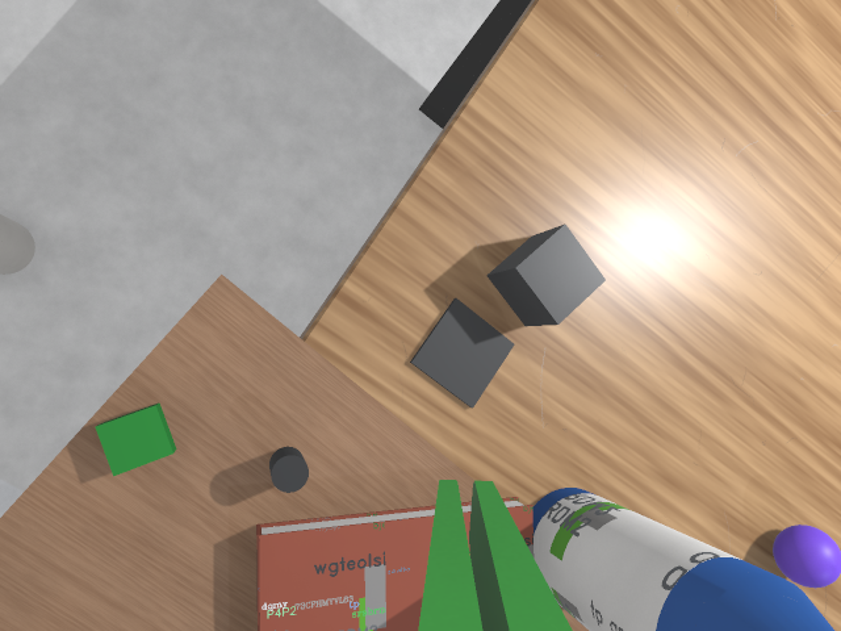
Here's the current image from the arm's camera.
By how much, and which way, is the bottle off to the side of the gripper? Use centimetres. right by 9.7
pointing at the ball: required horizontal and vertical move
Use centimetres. right by 24.9; down by 21.1
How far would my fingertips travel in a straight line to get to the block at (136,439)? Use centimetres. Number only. 24.4
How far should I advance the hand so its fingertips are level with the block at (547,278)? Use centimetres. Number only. 23.6
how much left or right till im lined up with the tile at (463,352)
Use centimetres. right by 2.1
